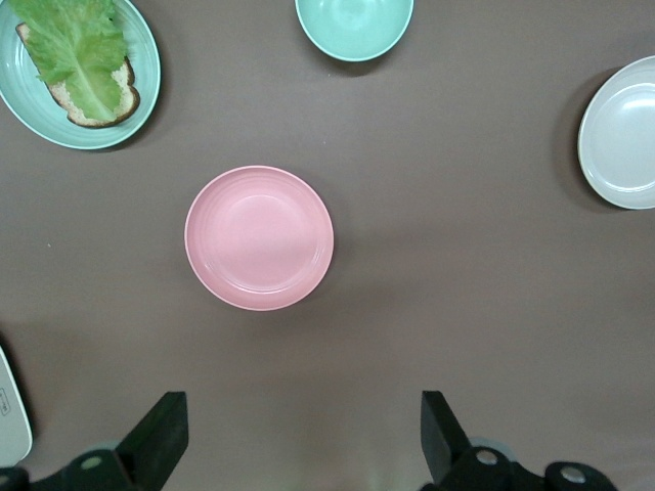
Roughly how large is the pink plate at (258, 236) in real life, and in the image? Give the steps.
True span ≈ 19.9 cm
Edges: (184, 238), (334, 238)
Span in the image = 334 - 184 = 150 px
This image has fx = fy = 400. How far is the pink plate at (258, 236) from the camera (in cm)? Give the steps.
Depth = focal length · true span / span in the image = 400 · 19.9 / 150 = 53.1 cm
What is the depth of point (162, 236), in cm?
54.9
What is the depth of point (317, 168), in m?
0.54
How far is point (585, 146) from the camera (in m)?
0.53
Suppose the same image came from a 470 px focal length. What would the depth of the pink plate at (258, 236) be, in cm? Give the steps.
Depth = focal length · true span / span in the image = 470 · 19.9 / 150 = 62.4 cm
